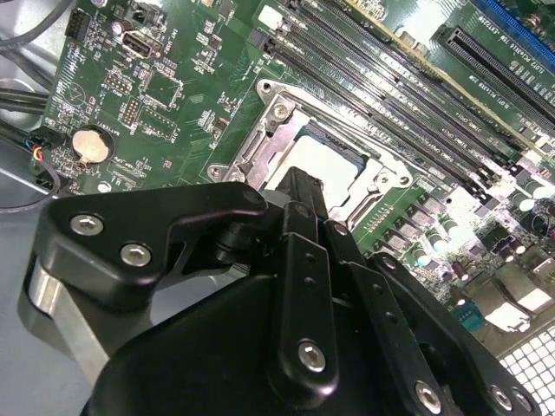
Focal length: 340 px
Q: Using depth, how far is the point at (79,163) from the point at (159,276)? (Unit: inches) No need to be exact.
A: 6 in
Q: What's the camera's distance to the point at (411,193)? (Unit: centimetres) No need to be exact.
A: 20 cm
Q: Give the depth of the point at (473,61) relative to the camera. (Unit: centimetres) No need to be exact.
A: 16 cm
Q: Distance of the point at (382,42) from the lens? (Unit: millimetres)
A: 164 mm
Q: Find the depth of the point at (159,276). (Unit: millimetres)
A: 70 mm
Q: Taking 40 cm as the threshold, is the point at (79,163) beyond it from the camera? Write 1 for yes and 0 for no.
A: 0
